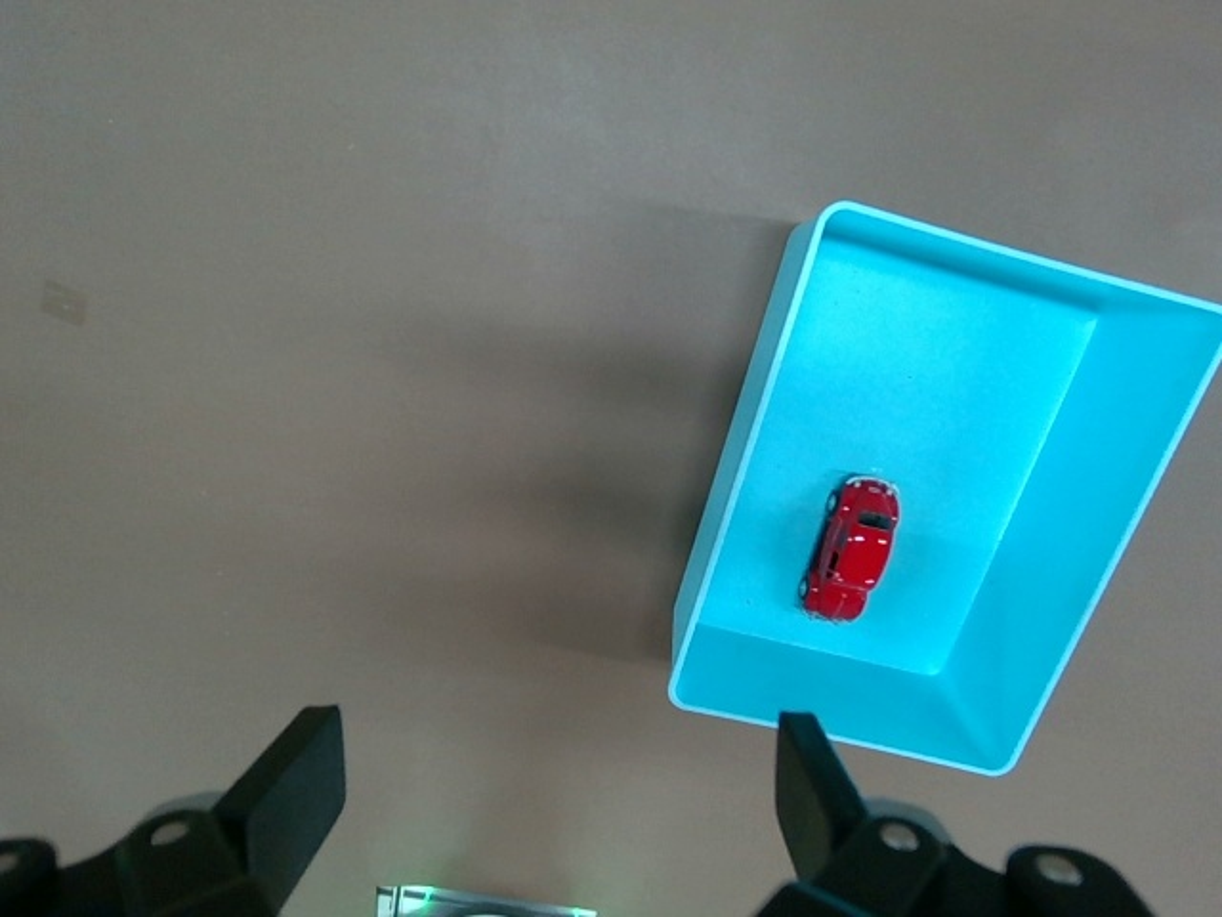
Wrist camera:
Query: Does the toy appear somewhere other than left of the photo's centre?
Result: yes
Query: Would the horizontal pixel coordinate of the centre be larger than that of the blue box at <1020, 390>?
Result: no
Query: After a quarter turn to the left, which edge would the blue box at <1020, 390> be closer to, the top or bottom?
Result: top
